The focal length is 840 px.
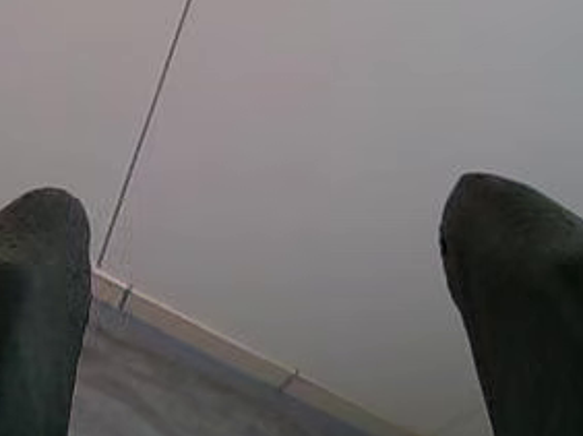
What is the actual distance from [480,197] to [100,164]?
691 mm

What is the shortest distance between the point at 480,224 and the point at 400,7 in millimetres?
462

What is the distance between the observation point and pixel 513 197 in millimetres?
96

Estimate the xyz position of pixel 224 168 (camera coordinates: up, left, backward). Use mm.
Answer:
(43, 58, -708)

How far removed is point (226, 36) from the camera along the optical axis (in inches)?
23.57

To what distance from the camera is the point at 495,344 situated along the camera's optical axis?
3.63 inches

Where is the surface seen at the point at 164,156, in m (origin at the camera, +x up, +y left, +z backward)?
(0.055, 0.111, -0.722)

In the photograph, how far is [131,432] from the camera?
34.63 inches

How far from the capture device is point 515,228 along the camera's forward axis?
89 mm

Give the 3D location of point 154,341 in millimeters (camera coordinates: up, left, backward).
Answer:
(-138, 156, -943)

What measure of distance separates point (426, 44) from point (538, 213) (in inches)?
18.82

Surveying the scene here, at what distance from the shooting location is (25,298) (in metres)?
0.069

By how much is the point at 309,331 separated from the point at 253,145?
26.1cm

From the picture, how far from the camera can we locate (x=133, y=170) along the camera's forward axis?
0.753 m

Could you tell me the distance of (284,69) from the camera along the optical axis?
60.5 centimetres

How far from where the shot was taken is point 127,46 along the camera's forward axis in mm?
635
